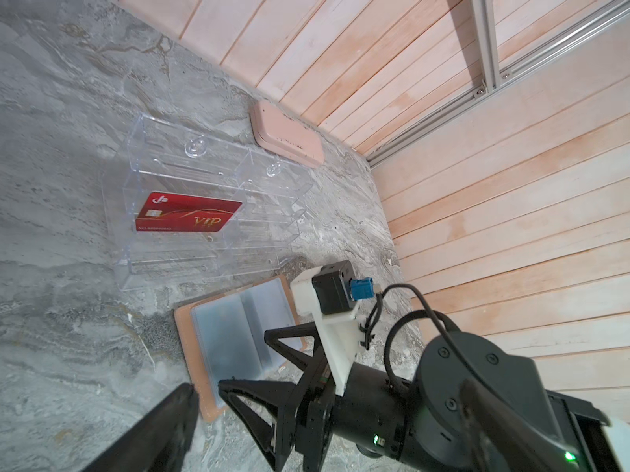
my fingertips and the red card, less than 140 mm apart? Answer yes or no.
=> no
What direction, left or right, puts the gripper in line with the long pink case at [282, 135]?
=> left
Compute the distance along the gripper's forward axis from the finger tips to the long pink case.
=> approx. 414 mm
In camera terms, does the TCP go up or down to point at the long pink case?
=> up
